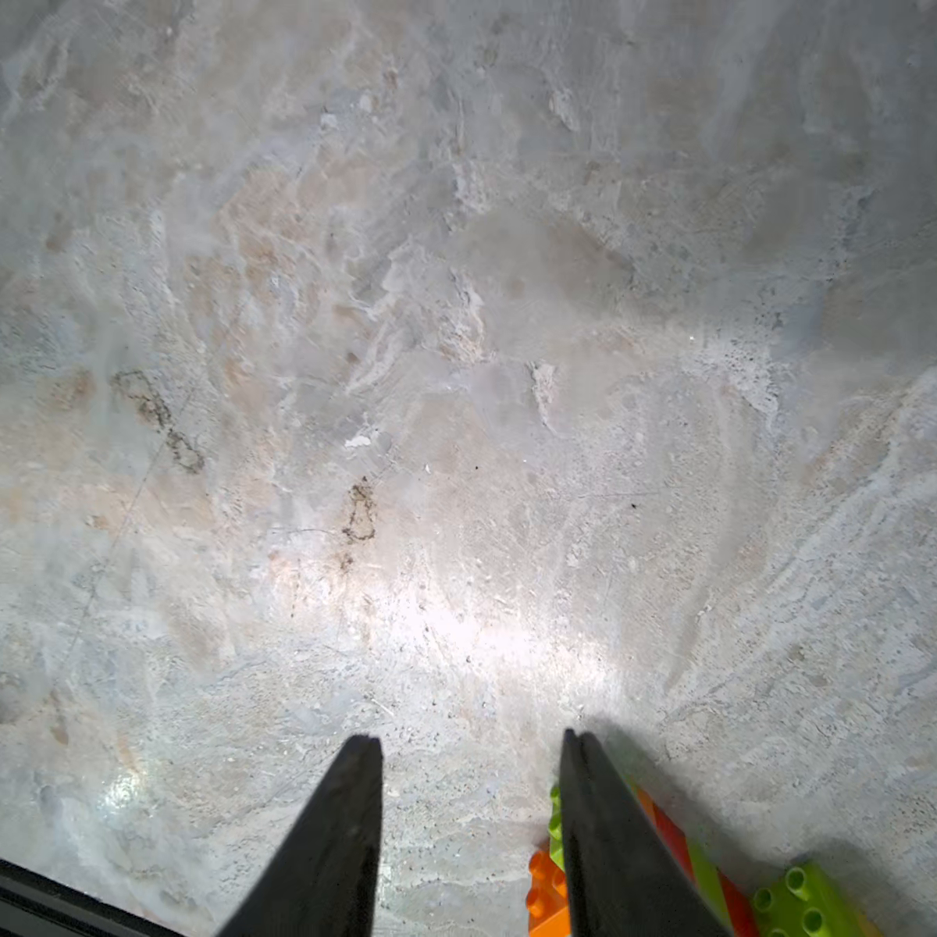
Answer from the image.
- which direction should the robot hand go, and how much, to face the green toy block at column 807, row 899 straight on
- 0.138 m right; 0.153 m down
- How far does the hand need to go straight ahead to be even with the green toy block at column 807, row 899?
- approximately 0.054 m
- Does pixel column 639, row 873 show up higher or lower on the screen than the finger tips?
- lower
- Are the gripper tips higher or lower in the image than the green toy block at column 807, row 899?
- higher
